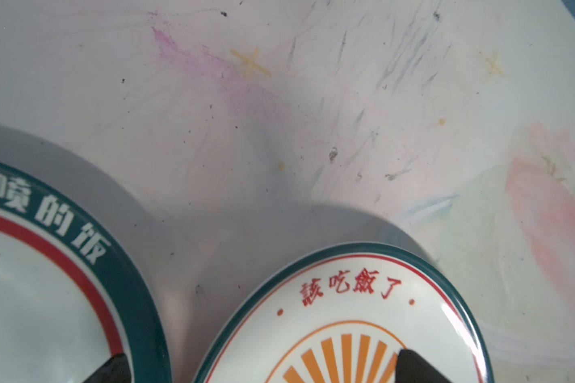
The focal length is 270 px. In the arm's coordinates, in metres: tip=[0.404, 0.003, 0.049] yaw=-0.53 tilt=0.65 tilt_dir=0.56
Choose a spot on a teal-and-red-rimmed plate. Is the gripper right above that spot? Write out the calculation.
Teal-and-red-rimmed plate: at (300, 361)
Where the gripper would land: (237, 335)
Gap right in the picture ≈ 0.036 m
Gap up in the picture ≈ -0.017 m
Picture right, in the arm's axes = (cos(yaw), sin(yaw)) = (cos(-0.53), sin(-0.53)) = (0.863, -0.506)
Picture up, in the arm's axes = (-sin(yaw), cos(yaw)) = (0.506, 0.863)
Move = gap right × picture right + gap up × picture up = 0.036 × (0.863, -0.506) + (-0.017) × (0.506, 0.863) = (0.022, -0.033) m
New position = tip + move = (0.404, 0.003) + (0.022, -0.033) = (0.426, -0.030) m
Distance to move = √(0.022² + (-0.033)²) = 0.040 m
Lined up (within 0.02 m)? 0.040 ≥ 0.02, so no
